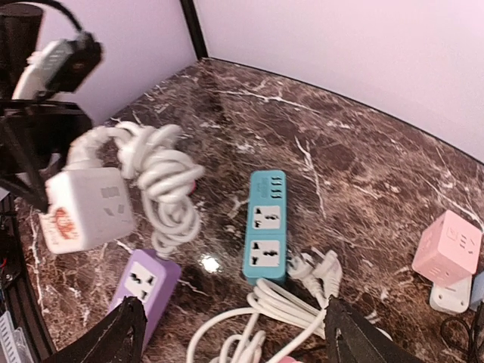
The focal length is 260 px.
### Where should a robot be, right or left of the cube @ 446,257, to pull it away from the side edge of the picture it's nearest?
Left

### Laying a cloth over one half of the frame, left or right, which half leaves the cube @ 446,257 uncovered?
Left

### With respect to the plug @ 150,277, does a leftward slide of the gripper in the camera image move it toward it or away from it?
Toward it

